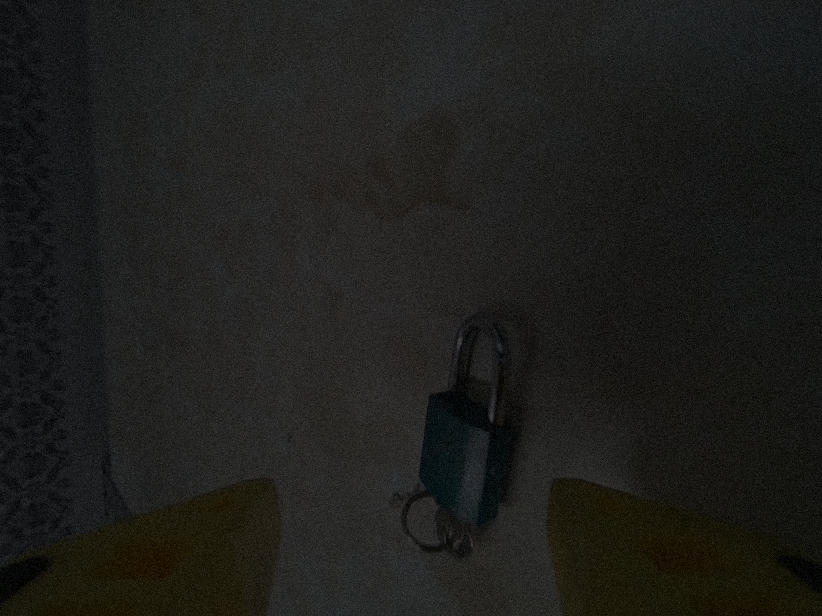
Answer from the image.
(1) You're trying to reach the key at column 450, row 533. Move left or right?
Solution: right
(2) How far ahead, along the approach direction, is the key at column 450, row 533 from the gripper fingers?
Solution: 1.2 inches
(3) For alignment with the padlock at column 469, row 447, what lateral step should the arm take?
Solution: right by 0.5 inches
